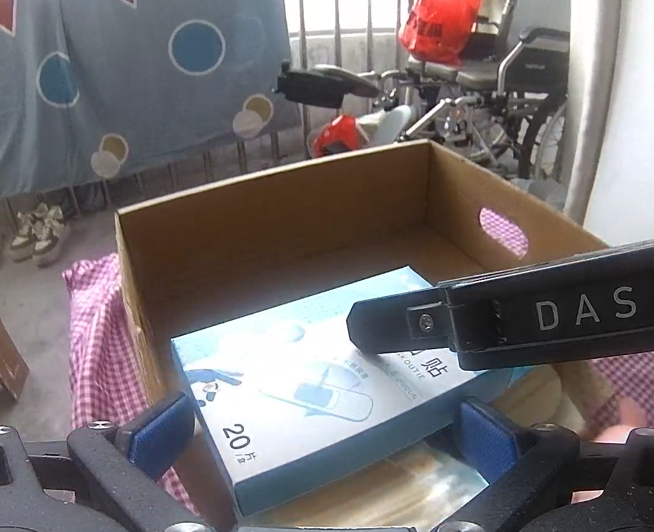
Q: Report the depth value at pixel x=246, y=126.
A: 176.2 cm
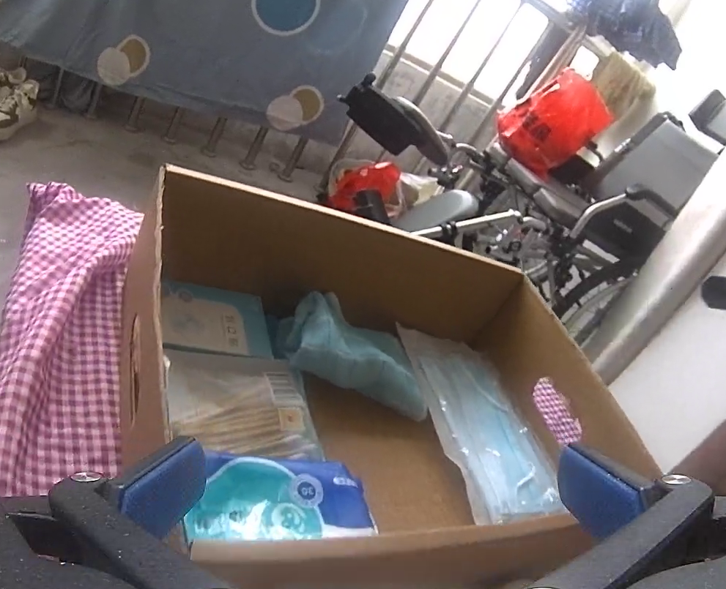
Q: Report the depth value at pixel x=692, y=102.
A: 168.1 cm
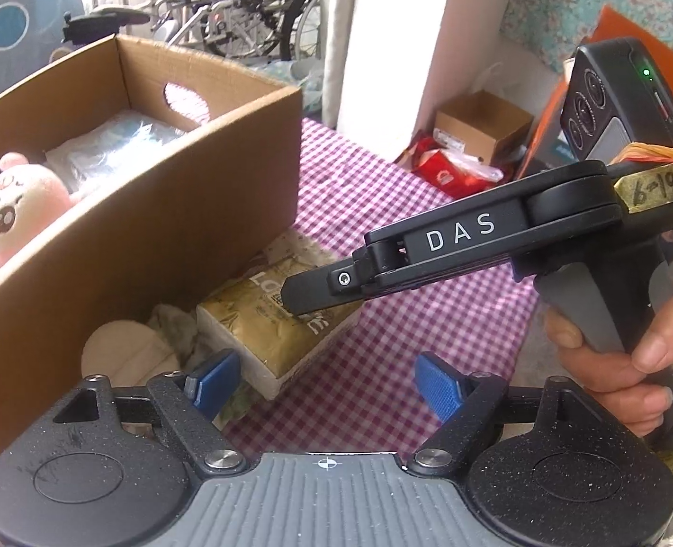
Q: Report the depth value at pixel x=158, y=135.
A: 29.4 cm
